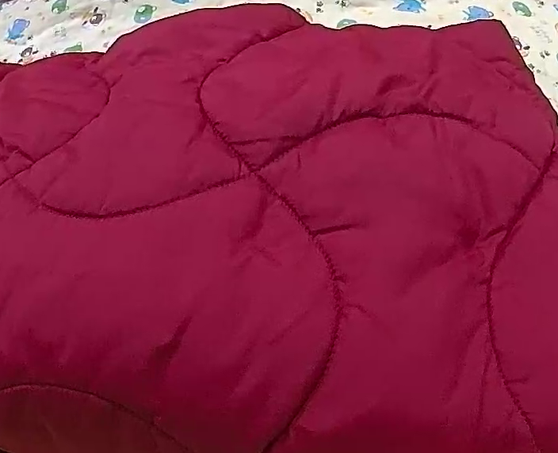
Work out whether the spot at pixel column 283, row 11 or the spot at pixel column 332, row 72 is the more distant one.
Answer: the spot at pixel column 283, row 11
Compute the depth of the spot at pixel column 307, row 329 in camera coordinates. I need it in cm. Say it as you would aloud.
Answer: sixteen centimetres
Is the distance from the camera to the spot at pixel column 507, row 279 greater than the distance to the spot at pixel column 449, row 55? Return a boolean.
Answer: false
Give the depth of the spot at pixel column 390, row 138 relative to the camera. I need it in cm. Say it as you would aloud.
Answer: twenty-two centimetres
